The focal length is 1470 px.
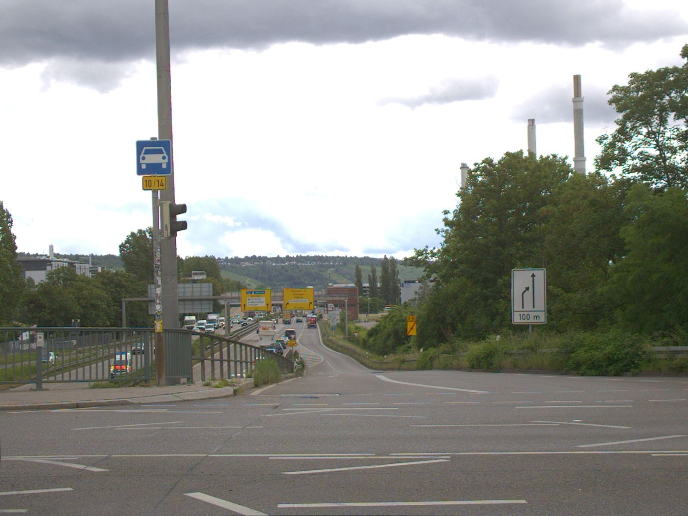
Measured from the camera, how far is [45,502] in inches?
367

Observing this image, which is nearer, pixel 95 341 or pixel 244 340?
pixel 95 341

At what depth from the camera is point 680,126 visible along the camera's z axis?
2259 inches

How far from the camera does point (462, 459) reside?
11658 millimetres

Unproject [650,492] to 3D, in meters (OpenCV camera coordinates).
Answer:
(1.97, 1.49, 9.47)

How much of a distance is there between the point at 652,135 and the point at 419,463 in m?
45.9

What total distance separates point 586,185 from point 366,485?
7110 cm

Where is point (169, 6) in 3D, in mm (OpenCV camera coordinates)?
(-3312, -4730, 27853)

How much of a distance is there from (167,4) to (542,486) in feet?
64.5

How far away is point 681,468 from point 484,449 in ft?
7.02

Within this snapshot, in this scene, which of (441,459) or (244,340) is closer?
(441,459)

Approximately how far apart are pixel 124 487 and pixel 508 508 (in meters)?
2.72

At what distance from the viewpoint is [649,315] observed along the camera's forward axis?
153ft

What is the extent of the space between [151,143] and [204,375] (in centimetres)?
479

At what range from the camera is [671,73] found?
54.8 m

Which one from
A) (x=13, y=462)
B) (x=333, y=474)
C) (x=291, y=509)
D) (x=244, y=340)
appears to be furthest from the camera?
(x=244, y=340)

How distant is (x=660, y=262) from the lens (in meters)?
47.5

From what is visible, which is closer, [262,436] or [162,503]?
[162,503]

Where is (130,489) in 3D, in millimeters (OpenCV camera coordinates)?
(-1432, 1536, 9845)

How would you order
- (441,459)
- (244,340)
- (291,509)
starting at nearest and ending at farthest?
(291,509) → (441,459) → (244,340)

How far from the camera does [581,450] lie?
1224cm

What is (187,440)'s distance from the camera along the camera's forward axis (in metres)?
13.7

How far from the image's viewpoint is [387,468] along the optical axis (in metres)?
11.1
